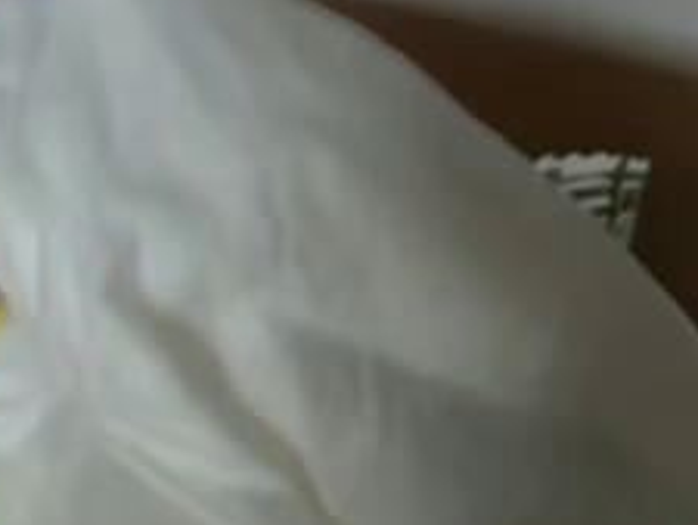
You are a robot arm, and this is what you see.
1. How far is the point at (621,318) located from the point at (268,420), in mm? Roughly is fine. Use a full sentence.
The 3D distance between the point at (621,318) and the point at (268,420) comes to 33 mm.
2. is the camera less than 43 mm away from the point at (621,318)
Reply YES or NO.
NO.
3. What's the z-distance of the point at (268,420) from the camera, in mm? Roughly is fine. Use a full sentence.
In camera coordinates, the point at (268,420) has a depth of 88 mm.
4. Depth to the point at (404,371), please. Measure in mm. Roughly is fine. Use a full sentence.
The depth of the point at (404,371) is 86 mm.
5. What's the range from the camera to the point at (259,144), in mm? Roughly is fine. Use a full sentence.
From the viewpoint of this photo, the point at (259,144) is 89 mm away.
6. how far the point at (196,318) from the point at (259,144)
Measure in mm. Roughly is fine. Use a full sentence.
The segment joining the point at (196,318) and the point at (259,144) has a length of 16 mm.
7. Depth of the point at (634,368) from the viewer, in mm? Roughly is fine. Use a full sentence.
From the lens, the point at (634,368) is about 88 mm away.
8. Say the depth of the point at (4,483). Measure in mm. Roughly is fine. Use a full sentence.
By my estimate, the point at (4,483) is 99 mm from the camera.
